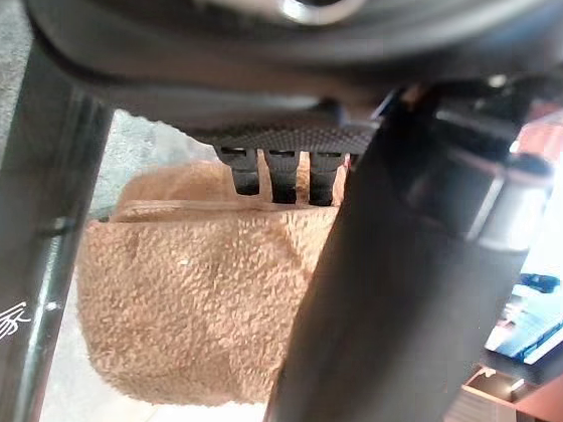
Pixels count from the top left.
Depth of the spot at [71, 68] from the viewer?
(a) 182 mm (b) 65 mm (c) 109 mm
b

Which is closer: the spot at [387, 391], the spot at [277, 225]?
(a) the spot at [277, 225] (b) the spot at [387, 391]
b

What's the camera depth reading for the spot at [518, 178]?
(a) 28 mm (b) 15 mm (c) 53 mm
c

